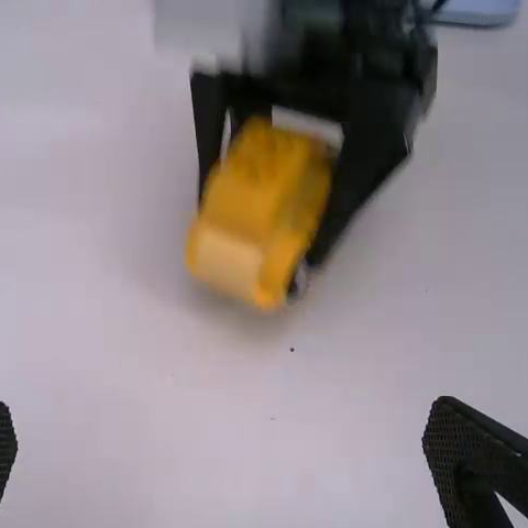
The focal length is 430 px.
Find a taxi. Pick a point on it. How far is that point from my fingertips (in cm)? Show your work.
Where the fingertips would meet: at (220, 424), depth ≈ 9.5 cm
Taxi: at (255, 202), depth ≈ 18.5 cm
Ahead = object depth - fingertip depth = 18.5 - 9.5 = 9.0 cm
Right of the fingertips ≈ 1.6 cm
Down from the fingertips ≈ -6.2 cm
Distance = √(ahead² + right² + down²) = √(9.0² + 1.6² + (-6.2)²) = 11.0 cm
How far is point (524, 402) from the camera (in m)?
0.206
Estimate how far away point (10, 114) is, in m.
0.355
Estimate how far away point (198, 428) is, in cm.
20.6
